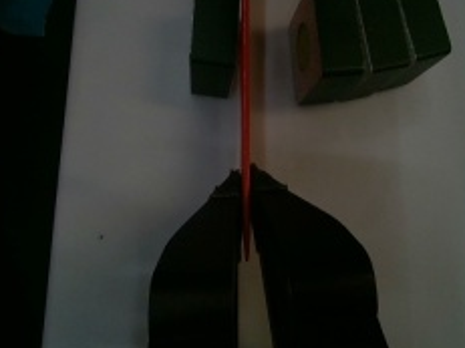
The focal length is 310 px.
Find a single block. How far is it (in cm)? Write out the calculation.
Location: (214, 29)
Endpoints: (194, 29), (238, 33)
Apparent size = sqrt((238 - 194)^2 + (33 - 29)^2) = 44 px
Physical size ≈ 1.7 cm
Depth = focal length * physical size / apparent size = 310 * 1.7 / 44 = 12.0 cm
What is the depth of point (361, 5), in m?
0.13
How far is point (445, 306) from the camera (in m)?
0.15
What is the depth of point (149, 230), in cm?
13.9
